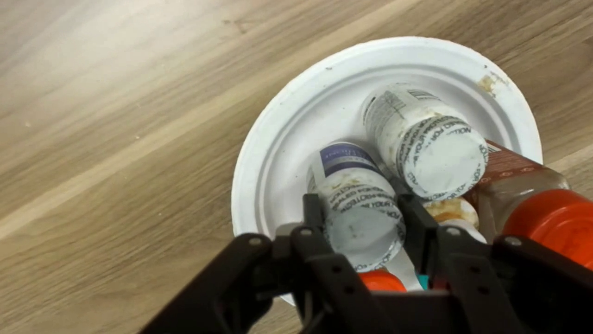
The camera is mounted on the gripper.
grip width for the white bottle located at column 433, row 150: 4 centimeters
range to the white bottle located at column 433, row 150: 16 centimeters
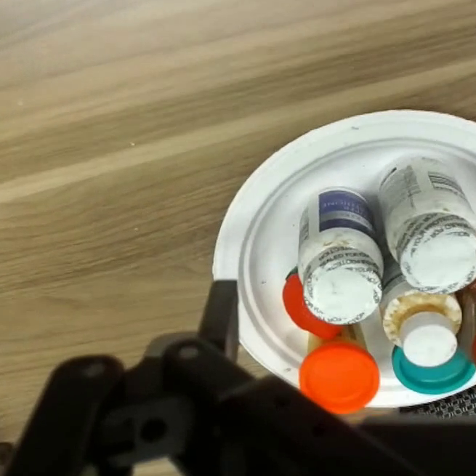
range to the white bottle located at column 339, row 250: 27 centimeters
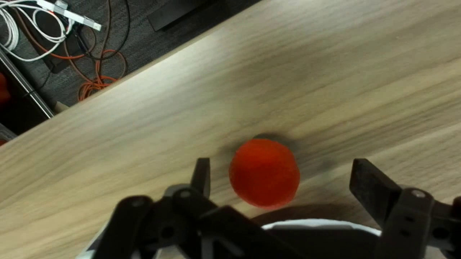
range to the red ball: 15 centimeters
